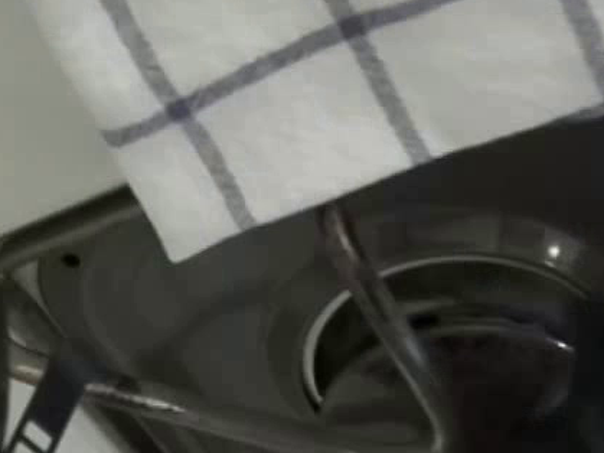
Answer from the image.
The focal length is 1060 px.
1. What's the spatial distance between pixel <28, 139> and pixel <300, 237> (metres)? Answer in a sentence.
Going straight from pixel <28, 139> to pixel <300, 237> covers 0.082 m.
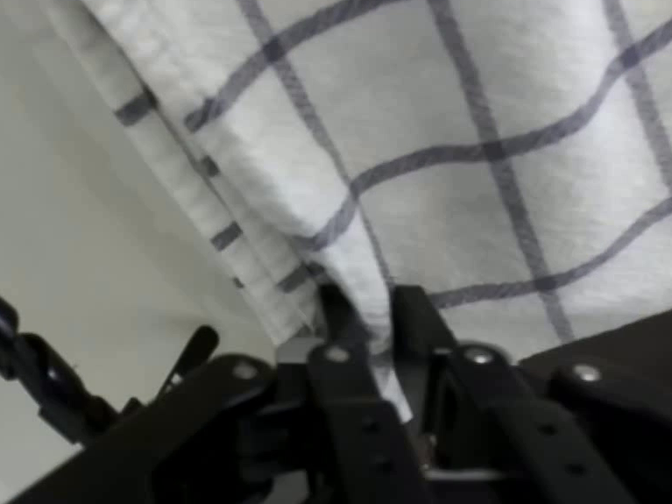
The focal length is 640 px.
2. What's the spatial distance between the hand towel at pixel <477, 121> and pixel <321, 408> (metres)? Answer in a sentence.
Going straight from the hand towel at pixel <477, 121> to pixel <321, 408> covers 0.076 m.
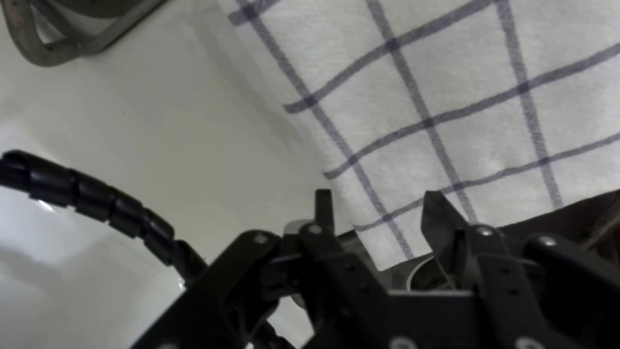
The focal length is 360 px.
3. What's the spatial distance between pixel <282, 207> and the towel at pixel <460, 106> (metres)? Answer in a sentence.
Going straight from pixel <282, 207> to the towel at pixel <460, 106> covers 0.124 m.
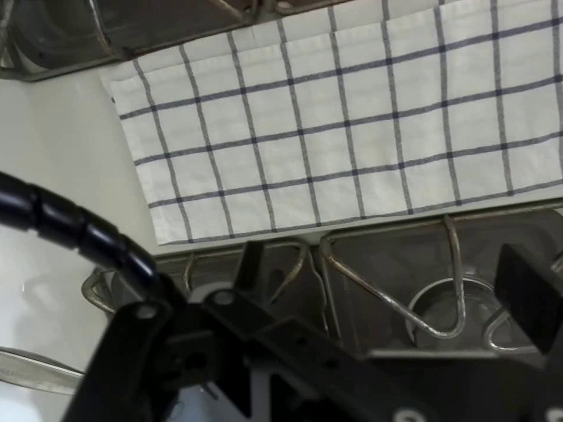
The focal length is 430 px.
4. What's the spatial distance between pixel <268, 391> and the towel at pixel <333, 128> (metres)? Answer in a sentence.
Going straight from pixel <268, 391> to the towel at pixel <333, 128> covers 0.270 m.
